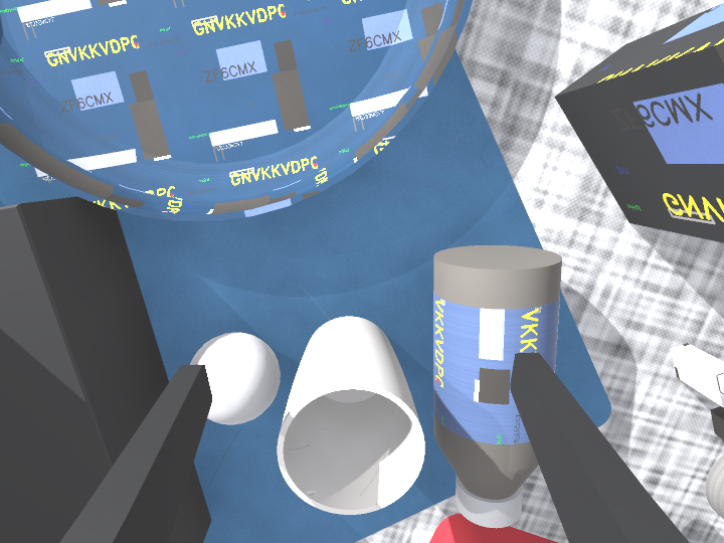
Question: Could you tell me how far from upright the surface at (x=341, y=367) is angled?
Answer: 1°

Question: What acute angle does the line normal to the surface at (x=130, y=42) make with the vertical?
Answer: 0°

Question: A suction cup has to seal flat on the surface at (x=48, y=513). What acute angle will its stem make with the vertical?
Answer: 0°

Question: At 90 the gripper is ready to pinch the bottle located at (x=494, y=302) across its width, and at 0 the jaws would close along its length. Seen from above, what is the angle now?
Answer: 90°

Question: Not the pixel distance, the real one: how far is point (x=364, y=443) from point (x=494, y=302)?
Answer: 3.1 inches

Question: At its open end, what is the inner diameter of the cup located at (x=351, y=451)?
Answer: 1.8 inches

